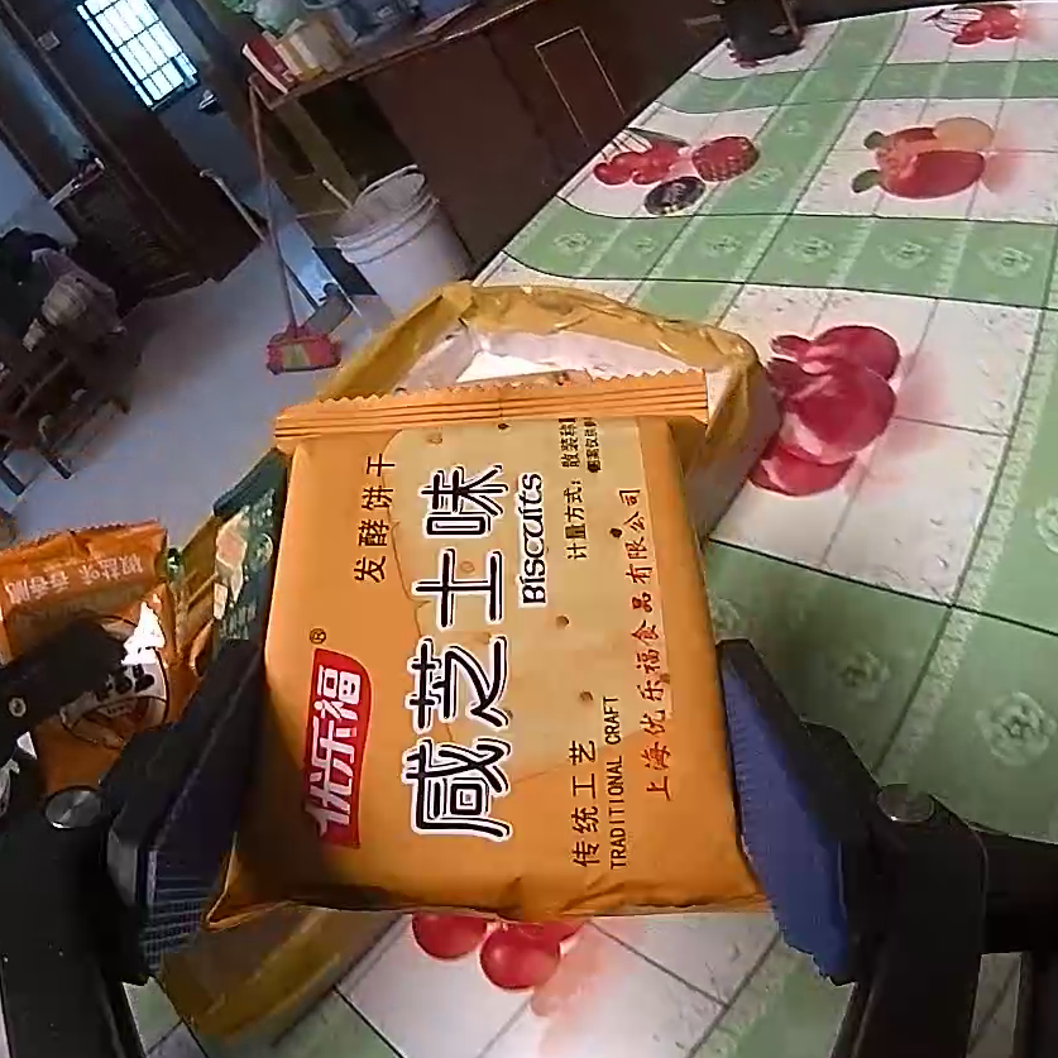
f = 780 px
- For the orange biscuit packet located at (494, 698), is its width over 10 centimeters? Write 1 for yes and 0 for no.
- 0
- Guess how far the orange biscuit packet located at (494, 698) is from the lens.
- 10.3 centimeters.
